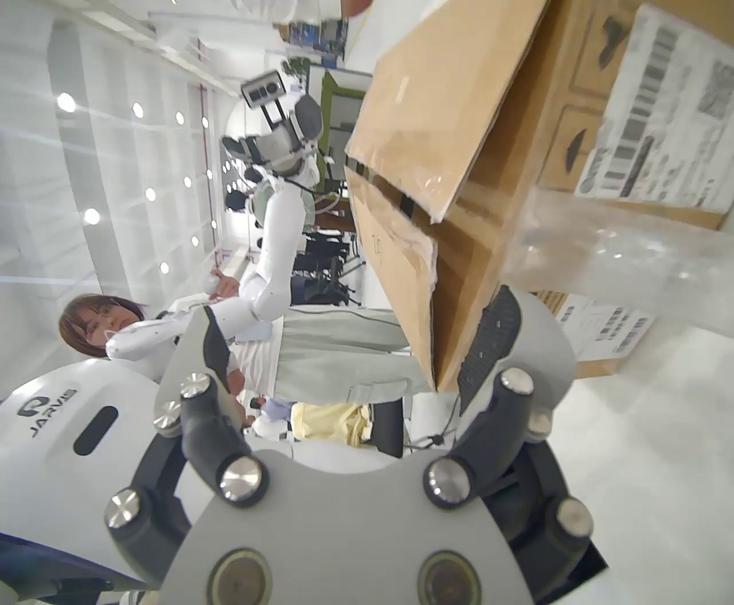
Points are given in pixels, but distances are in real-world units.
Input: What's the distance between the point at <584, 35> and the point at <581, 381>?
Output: about 10.8 inches
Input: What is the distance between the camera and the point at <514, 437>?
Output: about 2.6 inches
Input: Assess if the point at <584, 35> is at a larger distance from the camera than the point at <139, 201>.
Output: no
